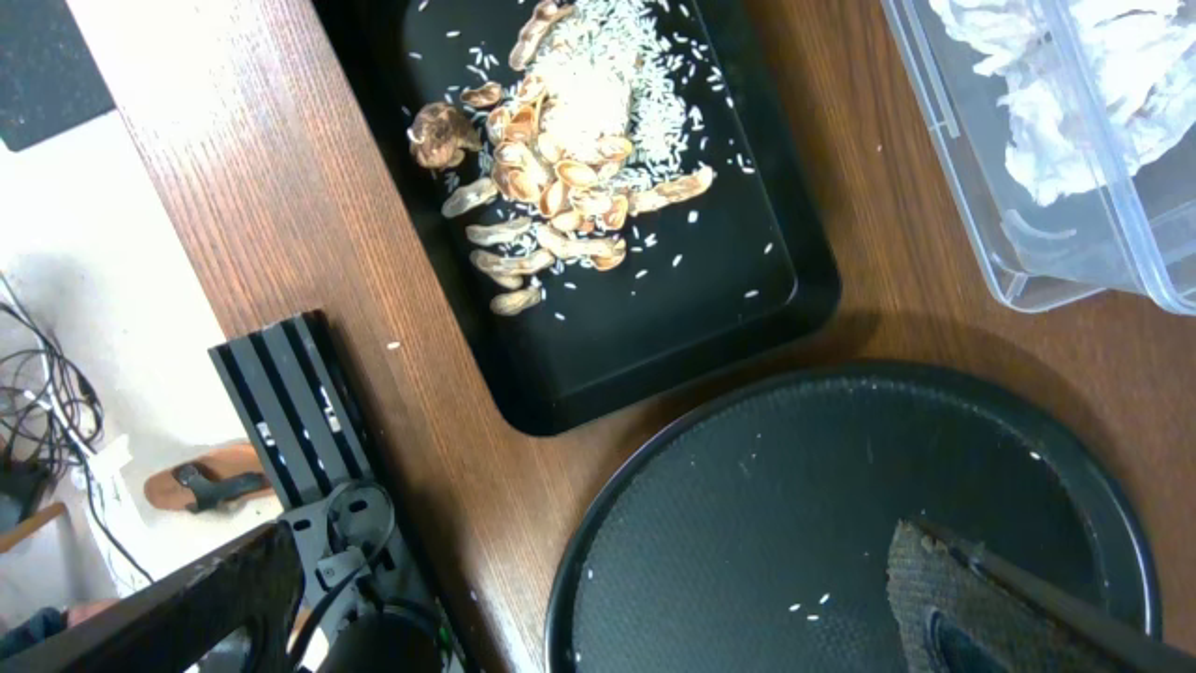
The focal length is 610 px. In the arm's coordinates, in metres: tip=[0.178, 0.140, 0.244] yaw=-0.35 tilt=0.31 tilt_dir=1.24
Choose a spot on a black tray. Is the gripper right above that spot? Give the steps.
Black tray: pixel (638, 343)
Where the gripper would land: (600, 329)
Error right in the picture ~ 0.021 m
Error up in the picture ~ -0.007 m
Picture right, in the arm's axes = (cos(yaw), sin(yaw)) = (cos(-0.35), sin(-0.35)) = (0.939, -0.343)
Picture up, in the arm's axes = (-sin(yaw), cos(yaw)) = (0.343, 0.939)
Move = error right * picture right + error up * picture up = 0.021 * (0.939, -0.343) + (-0.007) * (0.343, 0.939) = (0.017, -0.014) m
Goal = tip + move = (0.178, 0.140) + (0.017, -0.014) = (0.195, 0.126) m
Distance to move = sqrt(0.017**2 + (-0.014)**2) = 0.022 m
Lined up (within 0.02 m)? 0.022 >= 0.02, so no
